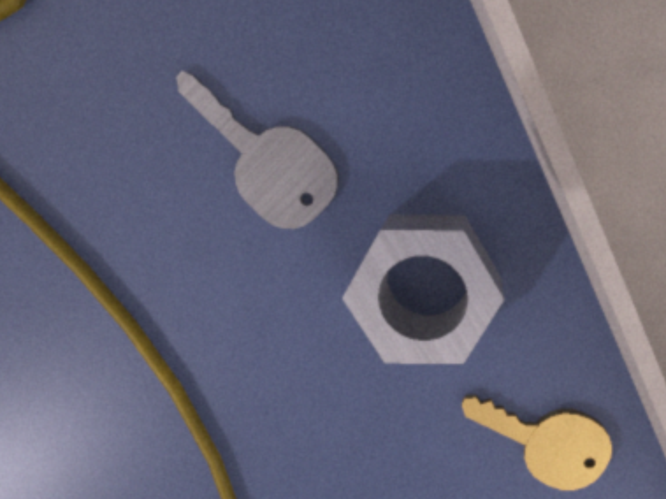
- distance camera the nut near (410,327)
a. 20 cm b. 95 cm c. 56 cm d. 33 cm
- a
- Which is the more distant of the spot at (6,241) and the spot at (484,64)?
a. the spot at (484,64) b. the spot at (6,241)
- b
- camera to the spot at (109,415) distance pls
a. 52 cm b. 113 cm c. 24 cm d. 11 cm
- c
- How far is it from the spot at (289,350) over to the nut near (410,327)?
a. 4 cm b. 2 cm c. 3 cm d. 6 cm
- a
